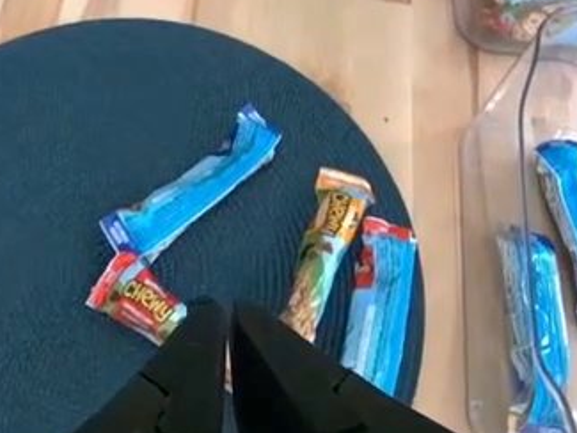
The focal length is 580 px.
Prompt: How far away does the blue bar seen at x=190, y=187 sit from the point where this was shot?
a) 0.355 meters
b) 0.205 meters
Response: a)

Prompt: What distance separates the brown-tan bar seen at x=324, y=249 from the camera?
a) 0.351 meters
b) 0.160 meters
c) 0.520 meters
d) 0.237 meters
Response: a)

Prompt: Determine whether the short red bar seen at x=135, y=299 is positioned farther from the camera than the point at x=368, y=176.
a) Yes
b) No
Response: b)

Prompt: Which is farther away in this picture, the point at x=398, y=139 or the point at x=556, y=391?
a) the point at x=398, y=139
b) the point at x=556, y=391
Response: a)

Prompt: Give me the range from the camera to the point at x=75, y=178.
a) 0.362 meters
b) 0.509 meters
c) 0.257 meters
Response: a)

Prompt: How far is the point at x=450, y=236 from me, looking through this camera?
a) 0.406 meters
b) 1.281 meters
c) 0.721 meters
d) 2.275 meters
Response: a)

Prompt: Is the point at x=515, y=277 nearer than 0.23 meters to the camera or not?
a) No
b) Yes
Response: a)

